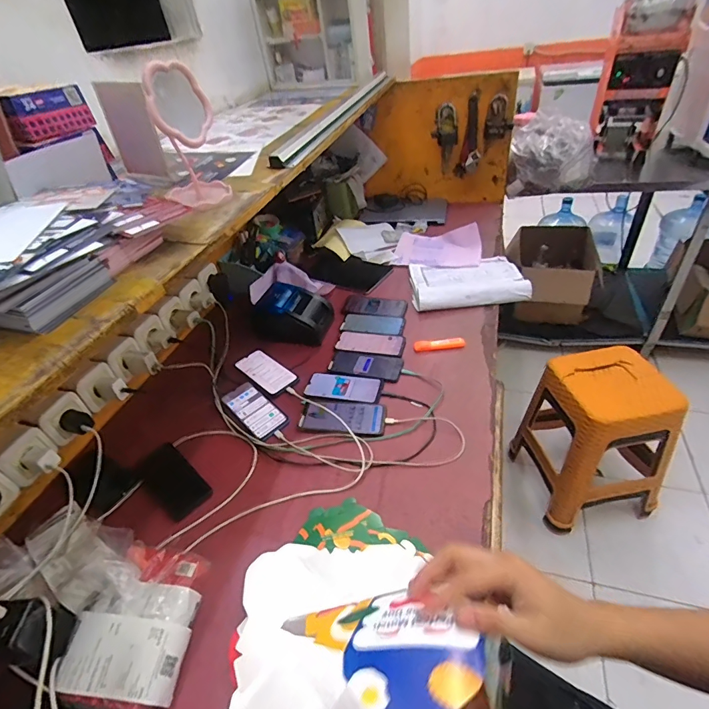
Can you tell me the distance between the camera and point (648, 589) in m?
1.360

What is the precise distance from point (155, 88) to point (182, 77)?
50 millimetres

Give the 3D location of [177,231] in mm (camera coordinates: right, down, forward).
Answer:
(-249, -172, 580)

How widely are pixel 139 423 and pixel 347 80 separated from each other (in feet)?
4.140

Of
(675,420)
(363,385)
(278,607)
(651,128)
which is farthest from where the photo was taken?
(651,128)

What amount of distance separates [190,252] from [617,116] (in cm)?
208.0

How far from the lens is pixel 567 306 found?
205.9 cm

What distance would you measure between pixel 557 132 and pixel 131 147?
1511mm

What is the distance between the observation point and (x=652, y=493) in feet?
4.443

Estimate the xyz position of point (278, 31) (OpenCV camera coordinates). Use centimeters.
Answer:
(-25.9, -109.2, 139.7)

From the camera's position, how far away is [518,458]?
1.721m

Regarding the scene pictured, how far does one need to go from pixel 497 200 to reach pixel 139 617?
5.592ft

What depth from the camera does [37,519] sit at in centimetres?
74.6

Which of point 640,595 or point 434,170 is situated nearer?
point 640,595

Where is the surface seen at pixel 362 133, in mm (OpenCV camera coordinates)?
(30, -862, 1609)

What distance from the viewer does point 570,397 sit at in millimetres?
1231

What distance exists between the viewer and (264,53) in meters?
1.434

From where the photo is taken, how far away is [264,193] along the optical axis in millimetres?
678

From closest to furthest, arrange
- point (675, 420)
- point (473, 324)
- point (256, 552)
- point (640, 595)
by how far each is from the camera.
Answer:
point (256, 552)
point (473, 324)
point (675, 420)
point (640, 595)

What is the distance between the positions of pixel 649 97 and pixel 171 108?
6.565ft

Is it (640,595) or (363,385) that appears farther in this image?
(640,595)

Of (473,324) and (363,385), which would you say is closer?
(363,385)

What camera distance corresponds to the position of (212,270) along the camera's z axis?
1139 millimetres
